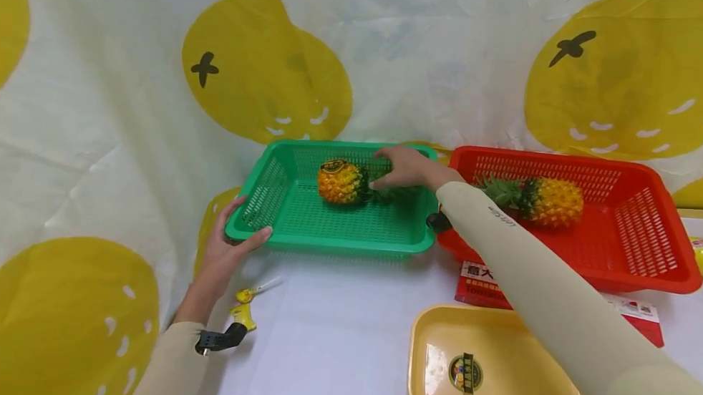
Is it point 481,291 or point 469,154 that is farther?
point 469,154

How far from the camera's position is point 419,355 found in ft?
1.59

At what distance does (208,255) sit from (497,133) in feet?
1.78

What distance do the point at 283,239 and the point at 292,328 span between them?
18.5 cm

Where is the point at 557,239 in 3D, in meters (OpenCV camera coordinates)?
(0.383, 0.086, 0.605)

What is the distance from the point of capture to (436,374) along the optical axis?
1.529ft

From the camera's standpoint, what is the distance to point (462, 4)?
433mm

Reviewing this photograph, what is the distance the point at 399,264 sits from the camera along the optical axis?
592 mm

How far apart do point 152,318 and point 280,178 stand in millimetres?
340

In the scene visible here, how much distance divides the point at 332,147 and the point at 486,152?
11.96 inches

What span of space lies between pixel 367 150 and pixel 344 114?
0.10 metres

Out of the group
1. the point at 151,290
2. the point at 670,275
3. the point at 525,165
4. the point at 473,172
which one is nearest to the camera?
the point at 670,275

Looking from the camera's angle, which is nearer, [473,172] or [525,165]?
[525,165]

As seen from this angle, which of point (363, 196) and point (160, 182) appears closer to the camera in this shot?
point (160, 182)

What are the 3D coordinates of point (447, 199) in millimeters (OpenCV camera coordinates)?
(123, 3, 420)

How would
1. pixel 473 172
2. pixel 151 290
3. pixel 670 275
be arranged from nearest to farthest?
pixel 670 275
pixel 151 290
pixel 473 172

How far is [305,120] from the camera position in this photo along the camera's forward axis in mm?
661

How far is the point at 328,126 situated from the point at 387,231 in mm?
258

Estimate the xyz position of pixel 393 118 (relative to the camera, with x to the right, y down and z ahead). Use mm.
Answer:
(79, -164, 617)

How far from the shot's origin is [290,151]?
2.315 ft

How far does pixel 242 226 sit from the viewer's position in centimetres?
60.0

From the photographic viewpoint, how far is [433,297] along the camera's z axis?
53.7cm

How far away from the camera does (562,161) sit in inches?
23.33
